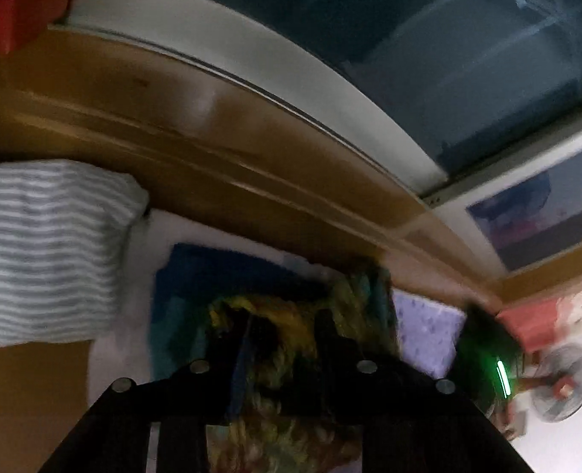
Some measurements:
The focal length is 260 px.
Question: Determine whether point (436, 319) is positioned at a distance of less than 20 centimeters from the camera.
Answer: nope

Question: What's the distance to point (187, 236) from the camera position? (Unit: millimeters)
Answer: 181 millimeters

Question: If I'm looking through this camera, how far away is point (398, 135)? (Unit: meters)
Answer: 0.259 meters

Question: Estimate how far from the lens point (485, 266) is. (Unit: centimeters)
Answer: 58.2 centimeters

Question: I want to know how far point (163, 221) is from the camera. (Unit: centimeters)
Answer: 16.9 centimeters

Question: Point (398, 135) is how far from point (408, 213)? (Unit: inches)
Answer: 4.1 inches

